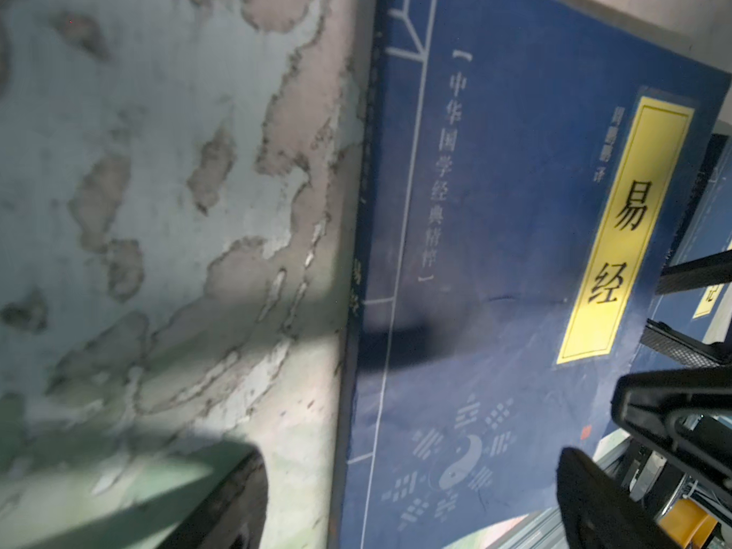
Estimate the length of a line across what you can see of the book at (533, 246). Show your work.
Real span ≈ 16.9 cm
Edge pixels: (507, 518), (557, 1)
Span in the image = √((557 - 507)² + (518 - 1)²) = 519 px
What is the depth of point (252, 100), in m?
0.063
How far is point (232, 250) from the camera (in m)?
0.071
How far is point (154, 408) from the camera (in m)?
0.074
